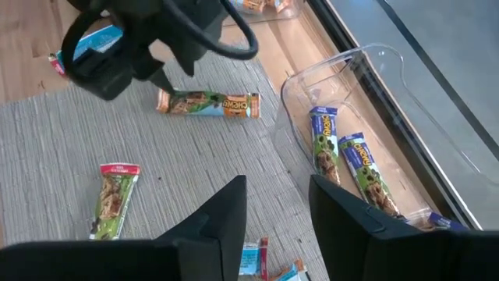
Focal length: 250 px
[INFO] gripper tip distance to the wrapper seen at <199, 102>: 26 cm.
